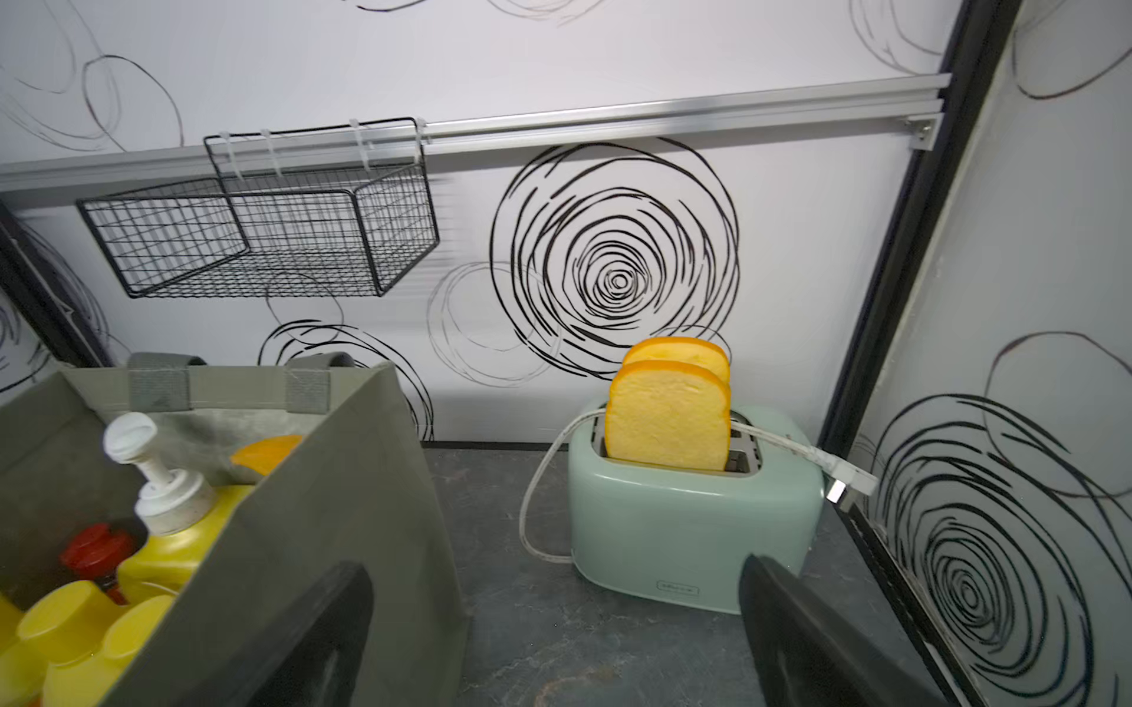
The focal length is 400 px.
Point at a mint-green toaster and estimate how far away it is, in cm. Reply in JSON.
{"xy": [666, 528], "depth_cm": 35.2}
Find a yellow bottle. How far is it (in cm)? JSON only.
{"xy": [183, 509], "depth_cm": 25.5}
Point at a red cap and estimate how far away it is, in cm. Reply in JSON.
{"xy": [100, 548], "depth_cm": 27.7}
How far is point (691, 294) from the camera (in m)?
0.517
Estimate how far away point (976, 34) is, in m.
0.348
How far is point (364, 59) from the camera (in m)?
0.432
